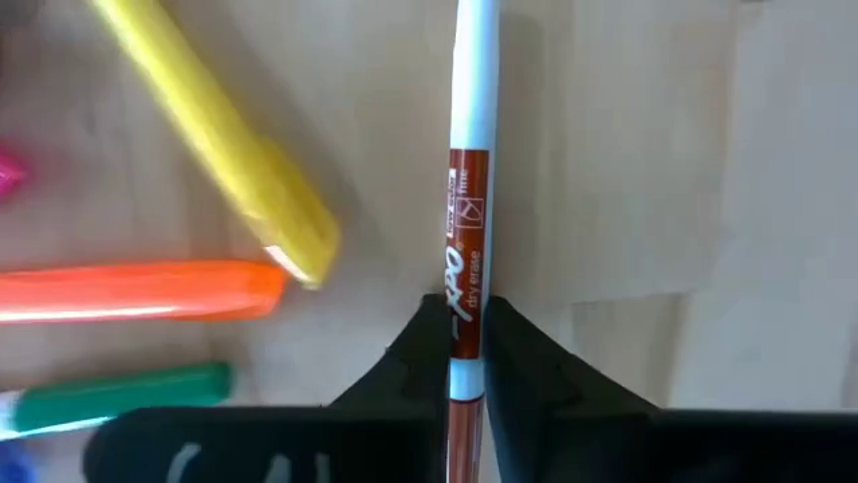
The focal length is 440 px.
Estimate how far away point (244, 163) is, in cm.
8.6
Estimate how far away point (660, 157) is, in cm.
10.1
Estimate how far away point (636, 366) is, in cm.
11.5
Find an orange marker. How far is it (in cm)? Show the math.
Location: (189, 290)
Opposite edges: (142, 263), (142, 316)
Span in the image = 316 − 263 = 53 px
Physical span ≈ 1.1 cm
Depth = focal length × physical span / span in the image = 440 × 1.1 / 53 = 9.1 cm
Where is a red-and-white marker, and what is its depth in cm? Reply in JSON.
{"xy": [469, 195], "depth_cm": 9.2}
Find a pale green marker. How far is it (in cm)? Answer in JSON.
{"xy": [70, 407], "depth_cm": 9.4}
